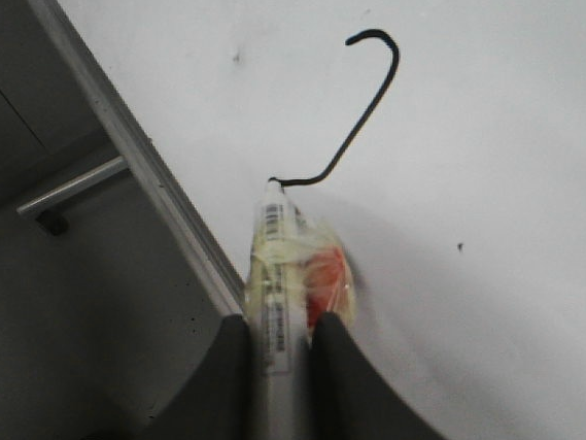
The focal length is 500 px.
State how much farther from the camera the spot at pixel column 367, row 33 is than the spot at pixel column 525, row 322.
0.022 m.
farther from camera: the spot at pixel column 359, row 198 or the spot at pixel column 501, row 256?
The spot at pixel column 359, row 198.
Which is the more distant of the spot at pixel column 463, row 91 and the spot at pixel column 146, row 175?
The spot at pixel column 146, row 175.
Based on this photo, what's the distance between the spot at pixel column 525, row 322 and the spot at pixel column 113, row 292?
1.143 m.
